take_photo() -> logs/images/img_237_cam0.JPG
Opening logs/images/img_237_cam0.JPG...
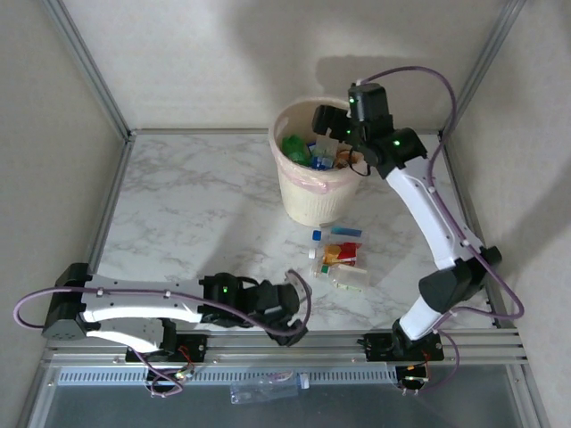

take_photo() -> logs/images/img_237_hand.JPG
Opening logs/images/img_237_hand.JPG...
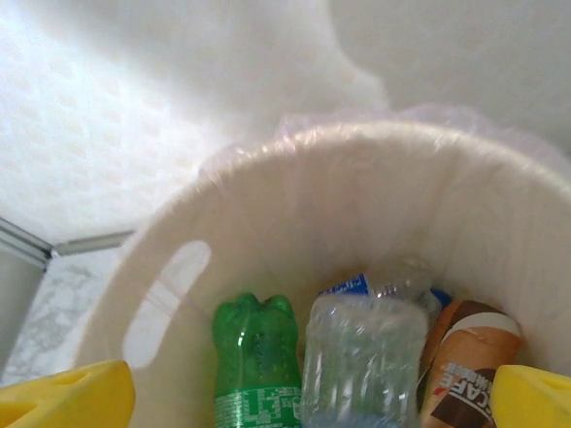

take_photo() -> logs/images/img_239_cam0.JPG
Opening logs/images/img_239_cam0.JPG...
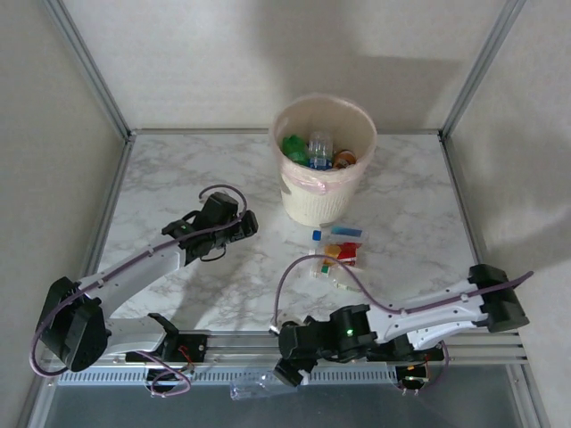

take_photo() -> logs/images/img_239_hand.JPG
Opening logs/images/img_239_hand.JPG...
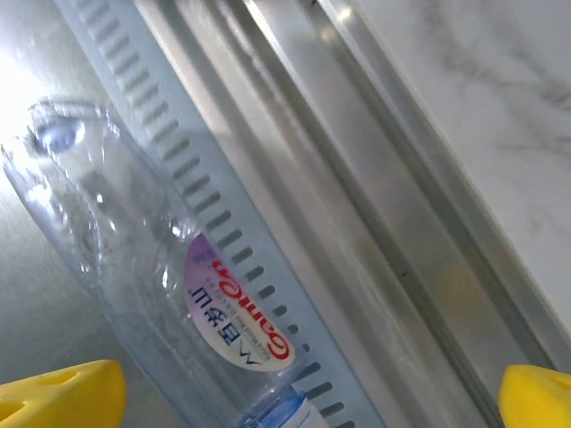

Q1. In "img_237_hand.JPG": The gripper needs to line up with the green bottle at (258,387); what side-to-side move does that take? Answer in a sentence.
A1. Lining my fingers up with the green bottle at (258,387) takes a sideways move of 3.5 centimetres to the left.

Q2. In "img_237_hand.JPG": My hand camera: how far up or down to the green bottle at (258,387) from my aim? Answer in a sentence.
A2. In the eye-in-hand camera, the up/down gap between the gripper's aim and the green bottle at (258,387) is 11.4 centimetres down.

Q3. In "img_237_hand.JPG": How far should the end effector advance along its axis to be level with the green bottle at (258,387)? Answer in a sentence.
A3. For the fingertips to be even with the green bottle at (258,387), the arm must advance 10.7 centimetres.

